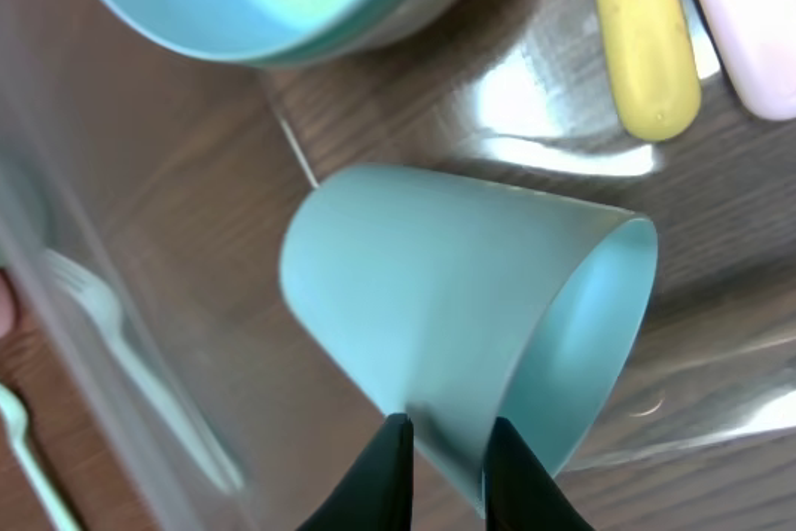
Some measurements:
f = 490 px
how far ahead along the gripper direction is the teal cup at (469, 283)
0.013 meters
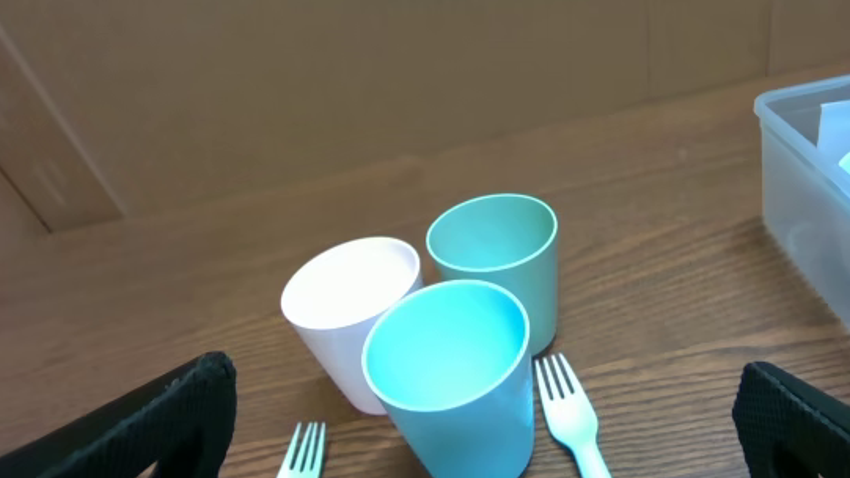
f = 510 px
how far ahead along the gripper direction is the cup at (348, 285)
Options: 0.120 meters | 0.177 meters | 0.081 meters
0.177 meters
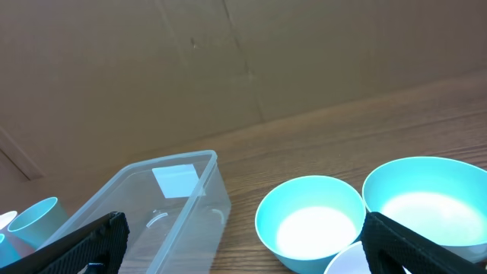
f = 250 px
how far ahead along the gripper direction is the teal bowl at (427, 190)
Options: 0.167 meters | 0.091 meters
0.167 meters
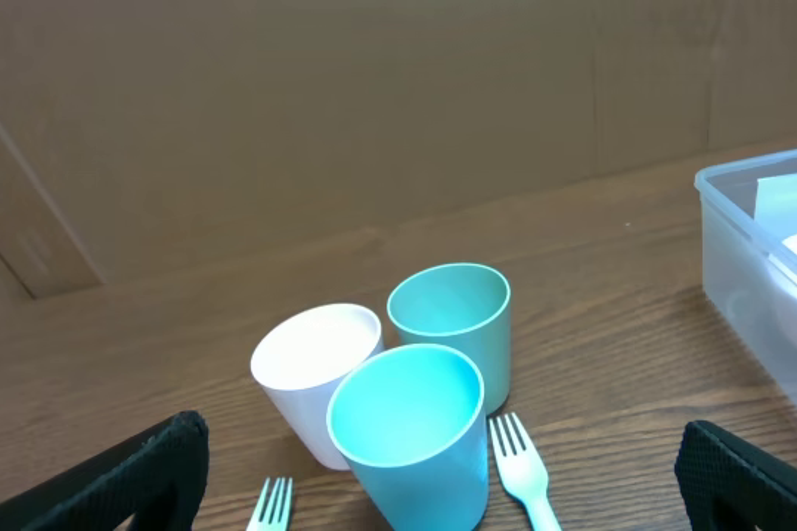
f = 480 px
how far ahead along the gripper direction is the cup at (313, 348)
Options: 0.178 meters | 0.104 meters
0.178 meters
